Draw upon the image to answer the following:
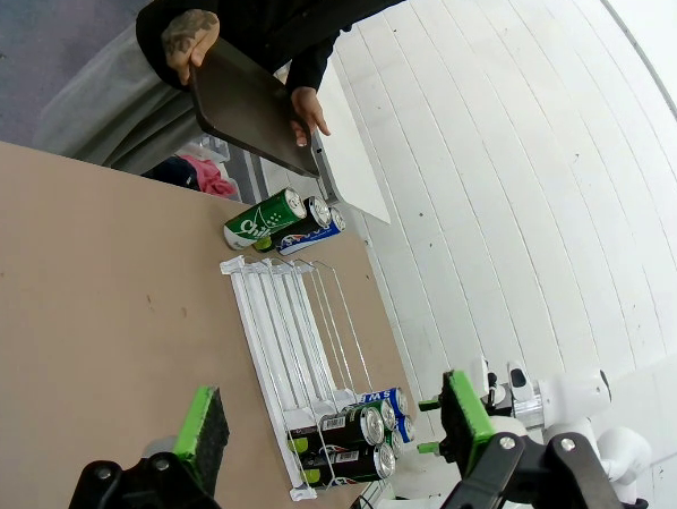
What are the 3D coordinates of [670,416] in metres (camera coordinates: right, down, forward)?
(1.720, 0.834, 1.502)

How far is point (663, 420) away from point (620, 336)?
0.550 metres

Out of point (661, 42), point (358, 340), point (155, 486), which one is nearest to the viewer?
point (155, 486)

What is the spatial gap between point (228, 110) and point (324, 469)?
0.579m

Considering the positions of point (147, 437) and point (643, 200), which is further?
point (643, 200)

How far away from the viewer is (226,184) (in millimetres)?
2060

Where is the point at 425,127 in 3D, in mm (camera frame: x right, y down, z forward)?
(480, -707, 2187)

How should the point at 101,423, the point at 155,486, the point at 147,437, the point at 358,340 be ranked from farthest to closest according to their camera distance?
the point at 358,340 → the point at 147,437 → the point at 101,423 → the point at 155,486

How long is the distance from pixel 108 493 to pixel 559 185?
7.242 feet

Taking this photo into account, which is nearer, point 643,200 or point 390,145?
point 643,200

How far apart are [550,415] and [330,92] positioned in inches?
55.92

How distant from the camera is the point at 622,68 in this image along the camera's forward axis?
69.98 inches

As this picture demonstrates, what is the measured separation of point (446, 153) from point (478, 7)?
1.022m

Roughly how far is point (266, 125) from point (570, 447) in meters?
0.743

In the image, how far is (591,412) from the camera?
559mm

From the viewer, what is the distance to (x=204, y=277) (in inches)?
21.79

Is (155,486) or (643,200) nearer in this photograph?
(155,486)

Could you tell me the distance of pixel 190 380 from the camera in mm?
462

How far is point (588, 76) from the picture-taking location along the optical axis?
1856 mm

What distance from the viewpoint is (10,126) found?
1052 millimetres

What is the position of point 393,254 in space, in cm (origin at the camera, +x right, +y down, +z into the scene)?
(29.3, 0.0, 218.8)

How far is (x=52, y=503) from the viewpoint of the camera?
0.804 ft

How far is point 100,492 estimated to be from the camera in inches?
2.93
